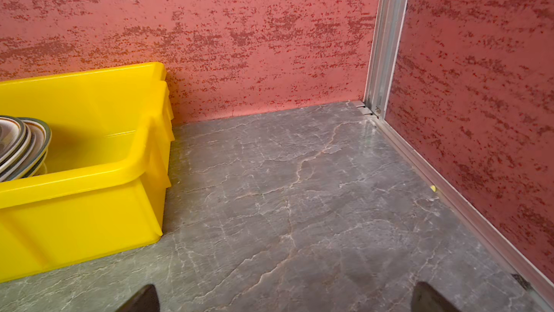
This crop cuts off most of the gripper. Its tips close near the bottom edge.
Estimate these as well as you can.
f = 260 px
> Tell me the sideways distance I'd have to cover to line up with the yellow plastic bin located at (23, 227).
Best guess: 8 inches left.
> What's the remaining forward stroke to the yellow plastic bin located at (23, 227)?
Approximately 3 inches.
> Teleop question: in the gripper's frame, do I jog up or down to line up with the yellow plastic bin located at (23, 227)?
It's down.
